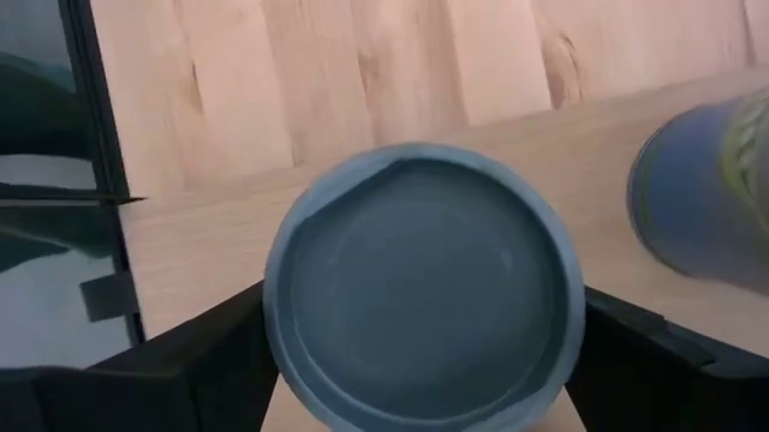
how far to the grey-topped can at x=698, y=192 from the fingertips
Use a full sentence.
Right now, the grey-topped can at x=698, y=192 is 8.8 centimeters from the gripper tips.
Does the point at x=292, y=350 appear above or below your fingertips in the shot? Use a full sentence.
The point at x=292, y=350 appears below the fingertips in the shot.
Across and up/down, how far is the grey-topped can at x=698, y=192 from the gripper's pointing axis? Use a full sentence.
To line the gripper up with the grey-topped can at x=698, y=192 in its own frame, it should move 8.3 centimeters to the right and 2.3 centimeters up.
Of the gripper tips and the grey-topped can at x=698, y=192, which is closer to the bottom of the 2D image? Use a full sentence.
The gripper tips are closer to the bottom edge than the grey-topped can at x=698, y=192.
